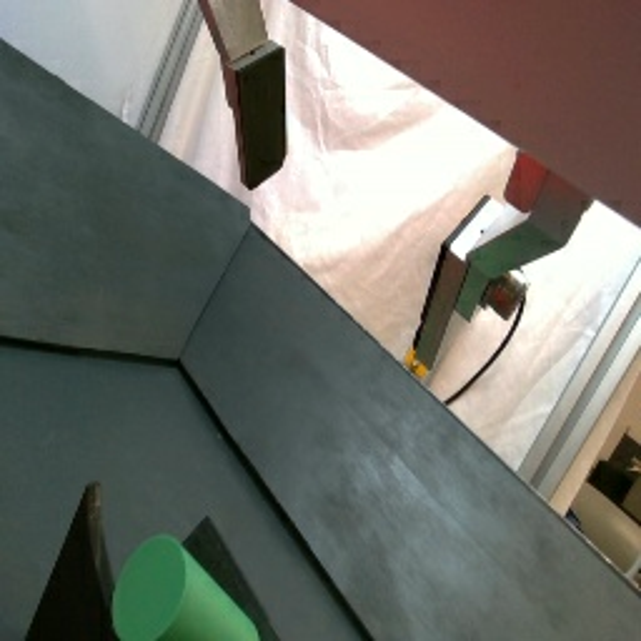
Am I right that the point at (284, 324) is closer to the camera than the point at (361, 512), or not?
nope

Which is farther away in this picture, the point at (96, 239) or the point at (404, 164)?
the point at (404, 164)

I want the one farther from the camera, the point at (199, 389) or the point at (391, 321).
the point at (391, 321)

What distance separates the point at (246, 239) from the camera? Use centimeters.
around 60.7 centimetres

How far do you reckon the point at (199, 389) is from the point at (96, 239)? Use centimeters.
around 16.5 centimetres

